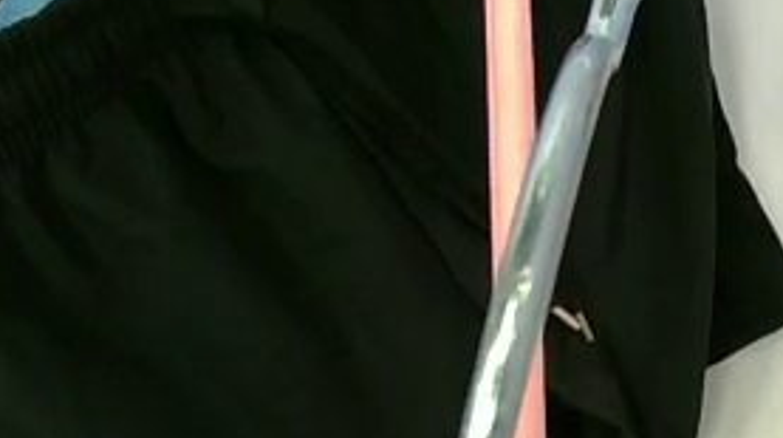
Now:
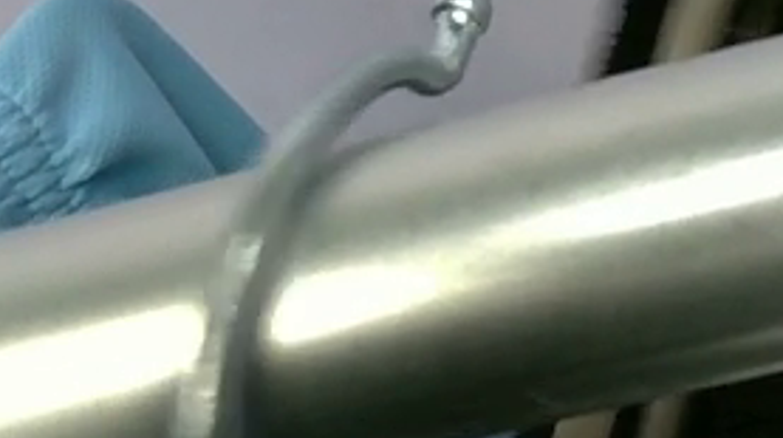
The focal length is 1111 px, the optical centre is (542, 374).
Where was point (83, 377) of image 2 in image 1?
out of view
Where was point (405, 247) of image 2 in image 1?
out of view
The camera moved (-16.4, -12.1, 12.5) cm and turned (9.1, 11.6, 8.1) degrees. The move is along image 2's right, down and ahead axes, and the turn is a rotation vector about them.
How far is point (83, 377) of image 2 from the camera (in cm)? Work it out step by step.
Same point in image 1: out of view, so can't triangulate
Depth by eye ~ 10.0 cm
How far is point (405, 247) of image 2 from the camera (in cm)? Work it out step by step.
Same point in image 1: out of view, so can't triangulate
Depth by eye ~ 9.9 cm
